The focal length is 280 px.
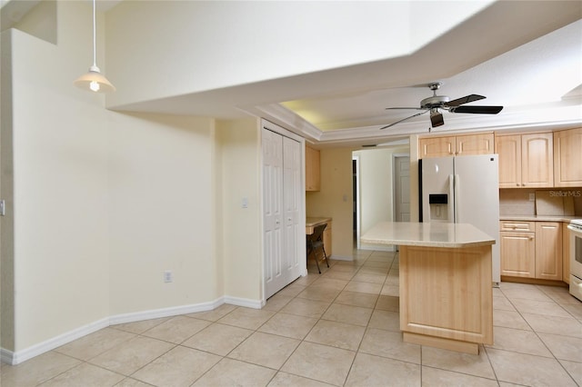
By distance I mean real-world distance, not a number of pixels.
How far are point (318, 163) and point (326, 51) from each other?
360 cm

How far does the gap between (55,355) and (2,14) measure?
305 cm

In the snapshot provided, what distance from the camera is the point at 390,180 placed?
5957mm

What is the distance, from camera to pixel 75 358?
221cm

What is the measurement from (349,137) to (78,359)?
160 inches

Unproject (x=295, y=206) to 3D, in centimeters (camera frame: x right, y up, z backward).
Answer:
(6, -19, -412)

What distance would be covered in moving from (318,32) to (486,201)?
3.24 m

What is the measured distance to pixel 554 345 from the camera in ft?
7.51

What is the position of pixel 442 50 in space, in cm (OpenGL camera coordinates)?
(88, 83, -165)

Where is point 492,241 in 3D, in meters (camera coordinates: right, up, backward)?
(1.43, -0.34, -2.01)

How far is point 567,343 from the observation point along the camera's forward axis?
91.0 inches

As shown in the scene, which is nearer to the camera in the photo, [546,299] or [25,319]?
[25,319]

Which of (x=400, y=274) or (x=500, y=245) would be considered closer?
(x=400, y=274)

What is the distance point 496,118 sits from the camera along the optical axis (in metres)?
3.75

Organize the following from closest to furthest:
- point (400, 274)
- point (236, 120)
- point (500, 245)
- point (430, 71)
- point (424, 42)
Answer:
1. point (424, 42)
2. point (430, 71)
3. point (400, 274)
4. point (236, 120)
5. point (500, 245)

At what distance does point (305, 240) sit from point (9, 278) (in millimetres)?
3204

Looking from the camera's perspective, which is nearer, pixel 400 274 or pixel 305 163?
pixel 400 274

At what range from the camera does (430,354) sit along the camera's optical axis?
2186 millimetres

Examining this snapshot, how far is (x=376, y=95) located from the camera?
3.28 meters

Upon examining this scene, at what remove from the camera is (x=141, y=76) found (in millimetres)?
2539

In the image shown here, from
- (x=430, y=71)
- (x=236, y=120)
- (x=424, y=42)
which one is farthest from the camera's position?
(x=236, y=120)

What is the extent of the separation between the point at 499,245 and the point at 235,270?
3.51m

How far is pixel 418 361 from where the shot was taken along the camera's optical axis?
6.89 feet
